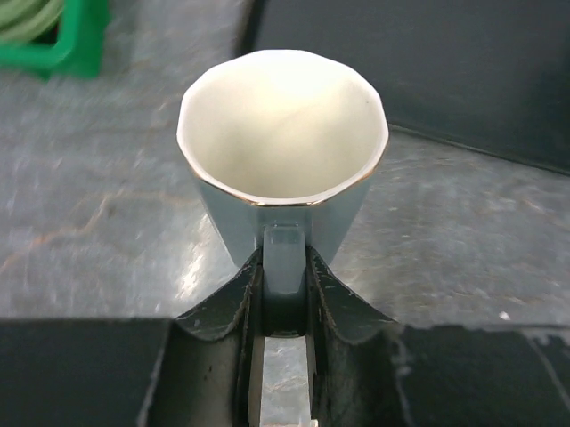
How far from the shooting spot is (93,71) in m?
0.29

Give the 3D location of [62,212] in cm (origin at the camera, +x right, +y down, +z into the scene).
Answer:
(-19.4, -0.2, 29.4)

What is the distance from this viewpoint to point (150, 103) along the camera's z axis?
30.1 centimetres

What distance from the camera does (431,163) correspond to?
1.013ft

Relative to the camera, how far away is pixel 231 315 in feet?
0.27

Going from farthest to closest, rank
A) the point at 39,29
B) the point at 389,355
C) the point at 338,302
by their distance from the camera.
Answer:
the point at 39,29 → the point at 338,302 → the point at 389,355

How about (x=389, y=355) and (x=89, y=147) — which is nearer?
(x=389, y=355)

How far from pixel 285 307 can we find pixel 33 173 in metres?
0.29

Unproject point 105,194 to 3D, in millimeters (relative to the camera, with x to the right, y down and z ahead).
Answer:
(-158, -17, 296)

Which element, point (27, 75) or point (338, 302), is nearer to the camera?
point (338, 302)

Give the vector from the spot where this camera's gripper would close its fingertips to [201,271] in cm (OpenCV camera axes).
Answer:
(-7.3, 2.9, 14.8)

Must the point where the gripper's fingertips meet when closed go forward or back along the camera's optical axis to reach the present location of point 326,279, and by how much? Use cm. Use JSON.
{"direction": "back", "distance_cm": 4.1}

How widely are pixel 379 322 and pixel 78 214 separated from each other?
0.977ft

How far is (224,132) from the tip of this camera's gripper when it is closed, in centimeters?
6.8

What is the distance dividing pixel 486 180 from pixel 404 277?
11.5cm

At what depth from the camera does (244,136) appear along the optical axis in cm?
17.7

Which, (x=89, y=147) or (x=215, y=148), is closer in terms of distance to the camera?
(x=215, y=148)

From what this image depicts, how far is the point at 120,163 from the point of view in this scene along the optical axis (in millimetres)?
298

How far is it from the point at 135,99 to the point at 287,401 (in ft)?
0.95

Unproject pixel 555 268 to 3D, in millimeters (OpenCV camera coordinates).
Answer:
(237, 48, 309)

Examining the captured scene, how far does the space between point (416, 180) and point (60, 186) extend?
30.8 centimetres

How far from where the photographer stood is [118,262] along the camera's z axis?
294mm

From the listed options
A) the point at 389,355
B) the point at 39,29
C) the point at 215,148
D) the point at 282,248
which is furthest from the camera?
the point at 39,29

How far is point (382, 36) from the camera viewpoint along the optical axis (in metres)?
0.31

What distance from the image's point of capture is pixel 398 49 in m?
0.31

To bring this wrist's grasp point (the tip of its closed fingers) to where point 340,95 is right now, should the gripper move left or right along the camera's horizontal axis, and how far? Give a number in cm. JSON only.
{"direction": "right", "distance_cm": 2.7}

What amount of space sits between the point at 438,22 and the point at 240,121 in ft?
0.82
